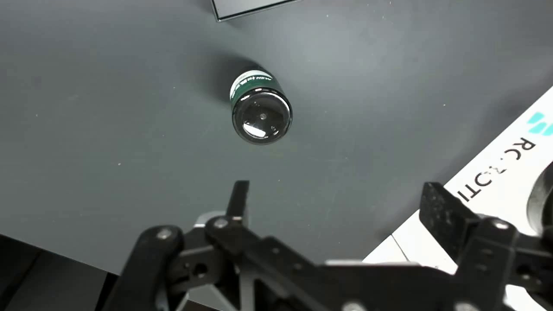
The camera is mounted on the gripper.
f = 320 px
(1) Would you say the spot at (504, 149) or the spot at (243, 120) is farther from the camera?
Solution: the spot at (504, 149)
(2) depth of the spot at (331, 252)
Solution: 0.600 meters
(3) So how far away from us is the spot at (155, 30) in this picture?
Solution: 0.378 meters
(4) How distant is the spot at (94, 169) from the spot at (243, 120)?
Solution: 0.261 meters
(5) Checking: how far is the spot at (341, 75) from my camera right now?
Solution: 0.437 meters
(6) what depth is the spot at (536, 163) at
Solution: 0.466 meters
